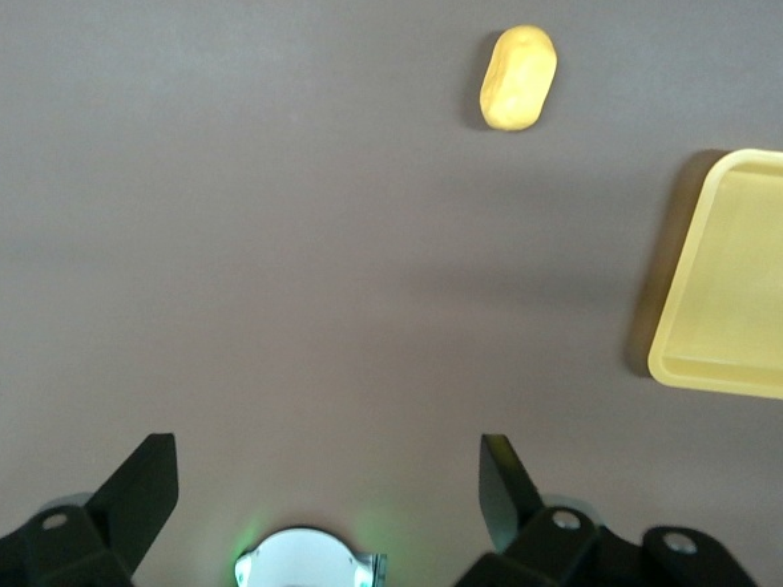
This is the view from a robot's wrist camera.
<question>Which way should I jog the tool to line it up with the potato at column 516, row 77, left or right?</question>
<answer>right</answer>
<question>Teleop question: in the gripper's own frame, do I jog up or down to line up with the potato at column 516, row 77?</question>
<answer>up</answer>
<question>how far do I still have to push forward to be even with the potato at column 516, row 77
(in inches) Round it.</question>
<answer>12</answer>
